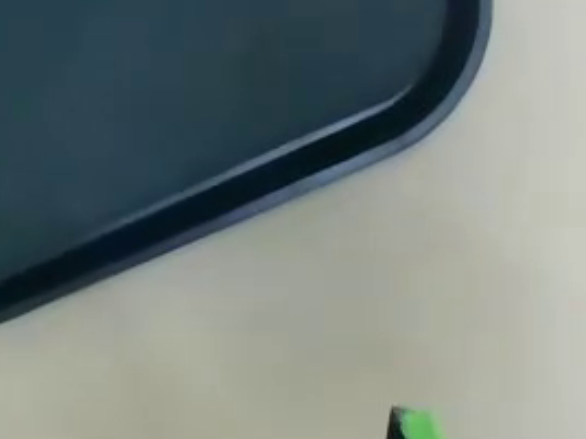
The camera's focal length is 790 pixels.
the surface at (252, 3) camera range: 264 millimetres
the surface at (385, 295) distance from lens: 279 millimetres
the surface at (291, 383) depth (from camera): 284 millimetres
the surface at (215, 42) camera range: 266 millimetres
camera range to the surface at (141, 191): 272 millimetres
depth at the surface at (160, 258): 279 millimetres
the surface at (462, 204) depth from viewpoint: 274 millimetres
